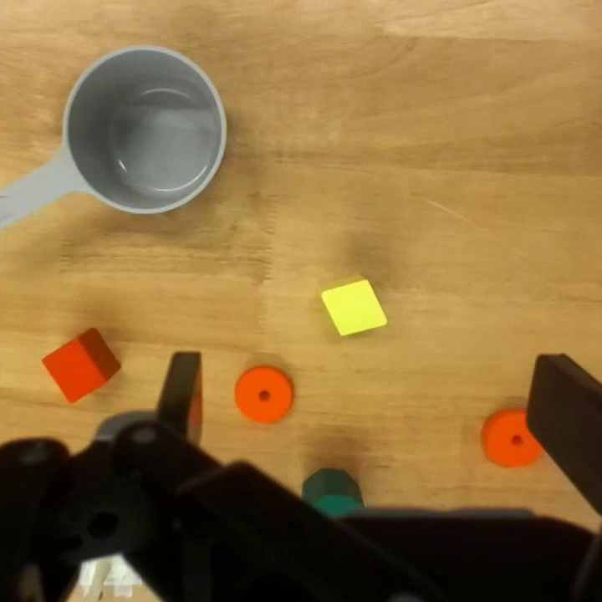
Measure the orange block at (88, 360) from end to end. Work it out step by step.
True size: about 3.9 cm
Opposite edges: (55, 383), (109, 347)
Apparent size = sqrt((109 - 55)^2 + (383 - 347)^2) = 65 px
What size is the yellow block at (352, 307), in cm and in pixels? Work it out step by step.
True size: about 3.0 cm
Opposite edges: (329, 318), (377, 296)
Apparent size = sqrt((377 - 329)^2 + (318 - 296)^2) = 53 px
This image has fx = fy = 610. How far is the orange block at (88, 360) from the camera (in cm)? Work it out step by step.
Distance = focal length * true size / apparent size = 610 * 3.9 / 65 = 36.6 cm
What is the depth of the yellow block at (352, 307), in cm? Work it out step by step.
Distance = focal length * true size / apparent size = 610 * 3.0 / 53 = 34.5 cm
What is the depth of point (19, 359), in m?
0.40
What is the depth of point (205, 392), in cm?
39.8
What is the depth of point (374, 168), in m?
0.37
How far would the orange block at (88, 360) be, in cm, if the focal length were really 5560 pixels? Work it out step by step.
Distance = focal length * true size / apparent size = 5560 * 3.9 / 65 = 333.6 cm
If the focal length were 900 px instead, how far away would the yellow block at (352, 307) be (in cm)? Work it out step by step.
Distance = focal length * true size / apparent size = 900 * 3.0 / 53 = 50.9 cm
